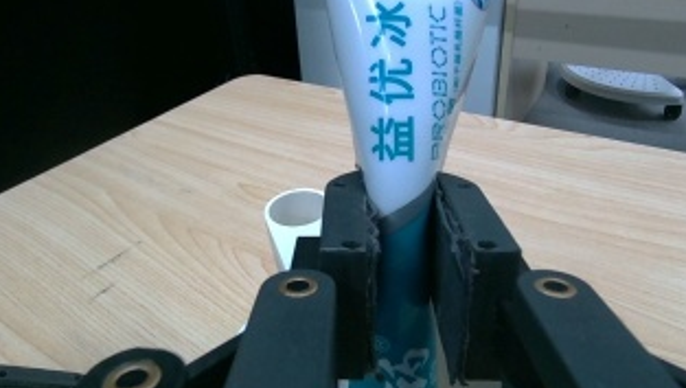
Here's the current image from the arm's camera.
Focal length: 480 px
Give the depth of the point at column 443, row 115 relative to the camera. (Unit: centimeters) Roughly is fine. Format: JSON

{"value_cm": 9}

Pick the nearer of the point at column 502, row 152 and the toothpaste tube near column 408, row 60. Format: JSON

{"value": "toothpaste tube near column 408, row 60"}

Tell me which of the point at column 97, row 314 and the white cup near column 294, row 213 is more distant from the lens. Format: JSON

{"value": "point at column 97, row 314"}

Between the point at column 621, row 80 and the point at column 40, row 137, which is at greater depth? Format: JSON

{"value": "point at column 621, row 80"}

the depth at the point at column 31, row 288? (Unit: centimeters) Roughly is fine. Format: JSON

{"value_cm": 28}

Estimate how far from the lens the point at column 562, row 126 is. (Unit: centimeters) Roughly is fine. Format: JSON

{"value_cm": 158}

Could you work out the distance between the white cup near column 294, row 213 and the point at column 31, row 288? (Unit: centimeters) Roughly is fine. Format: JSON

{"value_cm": 21}

